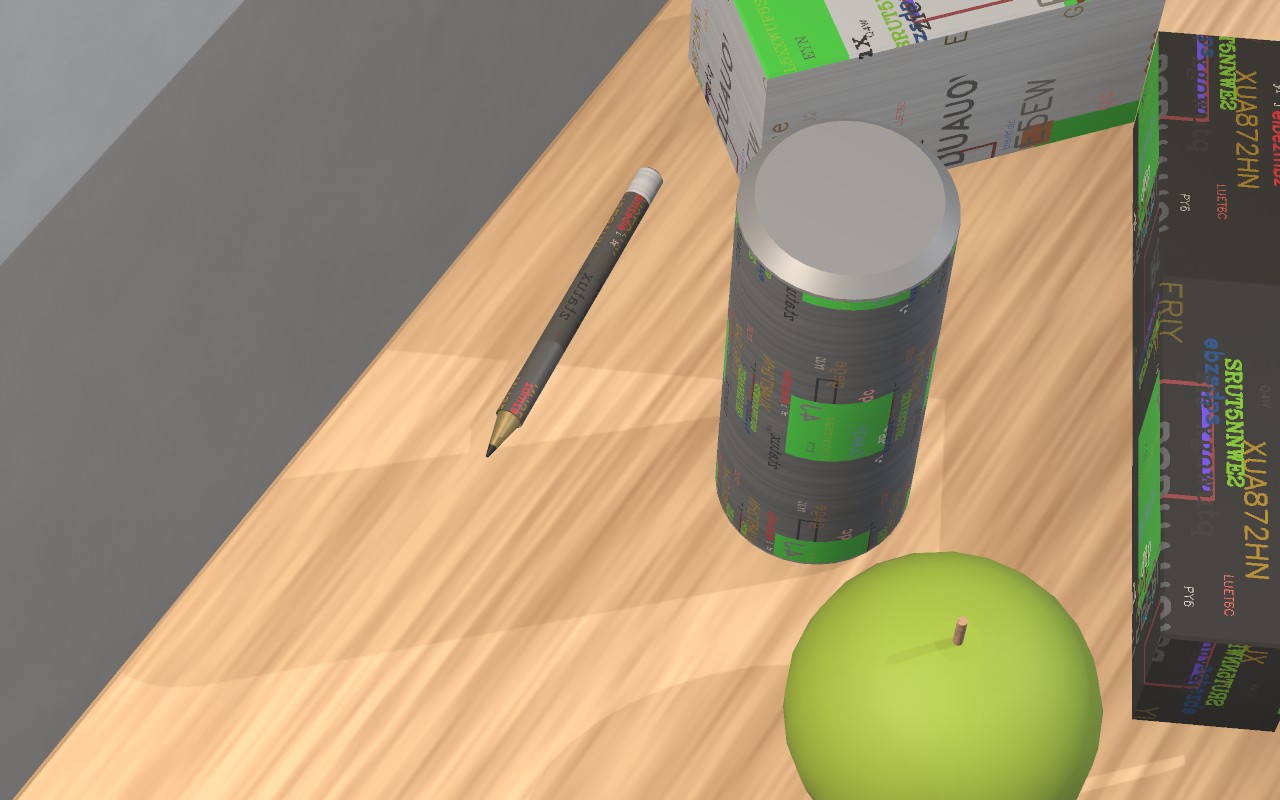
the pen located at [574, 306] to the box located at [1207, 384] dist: 17.7 centimetres
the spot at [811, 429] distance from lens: 74.0 centimetres
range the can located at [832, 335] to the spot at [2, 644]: 75.6 centimetres
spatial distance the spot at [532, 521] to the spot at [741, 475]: 6.4 centimetres
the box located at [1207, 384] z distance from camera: 77.9 centimetres
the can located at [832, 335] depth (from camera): 70.4 centimetres
